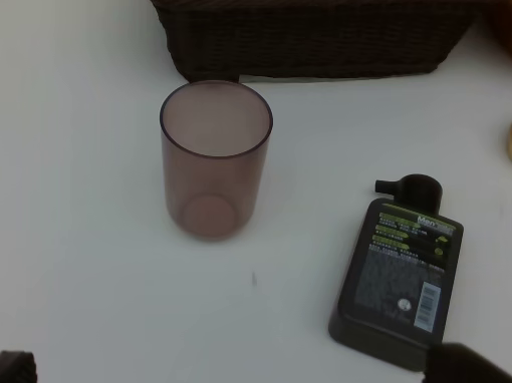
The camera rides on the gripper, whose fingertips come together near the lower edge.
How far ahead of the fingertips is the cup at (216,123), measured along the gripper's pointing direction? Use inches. Around 12.0 in forward.
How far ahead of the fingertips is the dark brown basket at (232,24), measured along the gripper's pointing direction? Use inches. Around 15.1 in forward.
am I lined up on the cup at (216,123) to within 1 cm nope
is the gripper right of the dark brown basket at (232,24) nope
